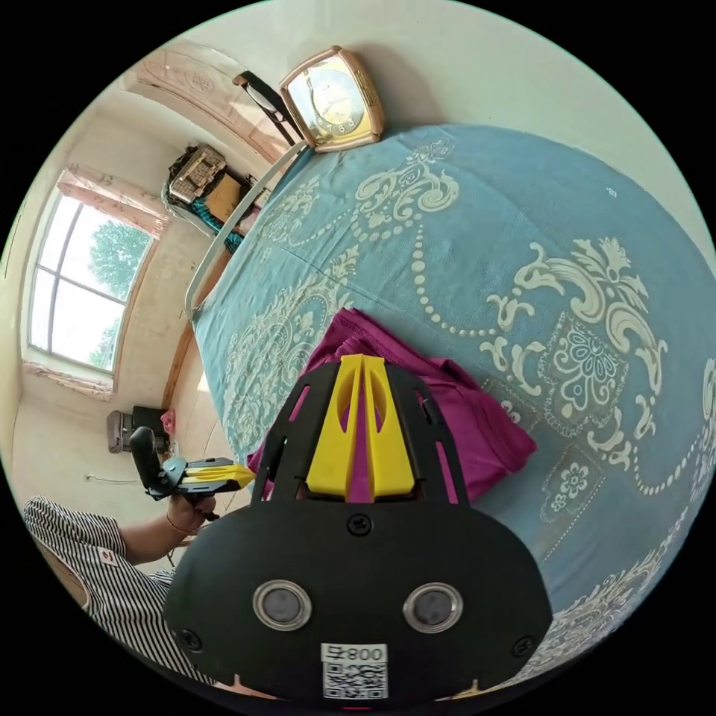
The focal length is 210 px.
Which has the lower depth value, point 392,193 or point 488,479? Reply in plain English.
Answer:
In this photo, of point 392,193 and point 488,479, the one closer to the camera is point 488,479.
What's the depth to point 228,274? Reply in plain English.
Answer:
Seen from the camera, point 228,274 lies at a depth of 85.8 centimeters.
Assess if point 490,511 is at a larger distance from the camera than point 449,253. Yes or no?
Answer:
no
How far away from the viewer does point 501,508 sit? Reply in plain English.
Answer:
The estimated depth of point 501,508 from the camera is 21.3 centimeters.
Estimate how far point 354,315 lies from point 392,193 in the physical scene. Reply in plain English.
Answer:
Measured in 3D, the distance from point 392,193 to point 354,315 is 38.4 centimeters.
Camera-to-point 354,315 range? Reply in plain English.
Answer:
The camera is separated from point 354,315 by 36.7 centimeters.
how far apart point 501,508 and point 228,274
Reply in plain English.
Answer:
The estimated distance from point 228,274 to point 501,508 is 124.9 centimeters.
